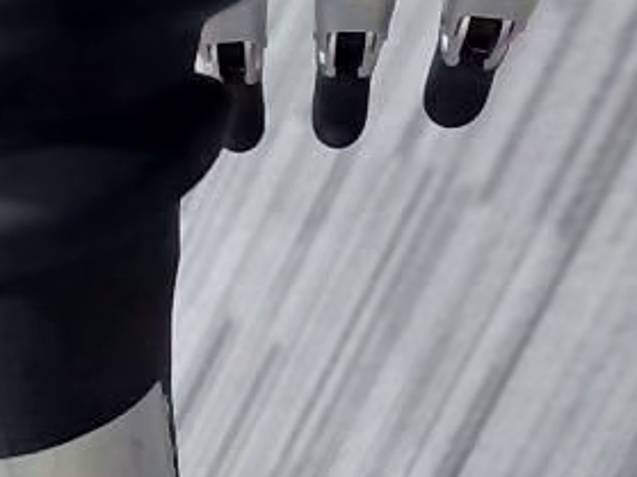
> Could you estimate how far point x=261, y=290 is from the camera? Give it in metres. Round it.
0.67 metres
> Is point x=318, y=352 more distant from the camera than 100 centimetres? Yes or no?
No
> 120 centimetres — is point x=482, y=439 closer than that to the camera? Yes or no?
Yes
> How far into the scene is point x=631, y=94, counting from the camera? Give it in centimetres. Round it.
55 centimetres
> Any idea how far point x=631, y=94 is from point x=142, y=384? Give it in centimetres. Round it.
55 centimetres
